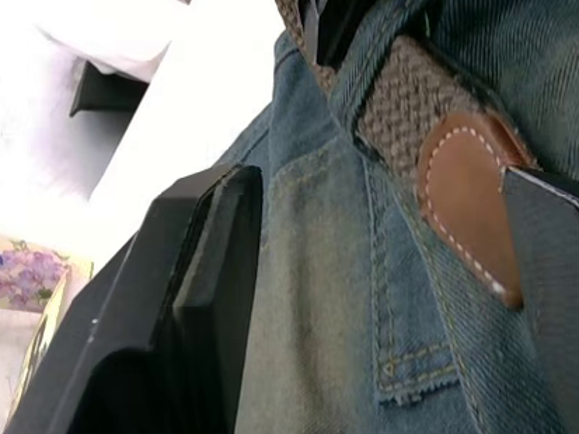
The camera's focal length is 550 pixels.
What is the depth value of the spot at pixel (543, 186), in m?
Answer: ~0.078 m.
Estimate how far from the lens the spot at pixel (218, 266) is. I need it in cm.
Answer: ~6.6 cm.
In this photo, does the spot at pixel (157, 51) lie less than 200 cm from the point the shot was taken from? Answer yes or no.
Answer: Yes.
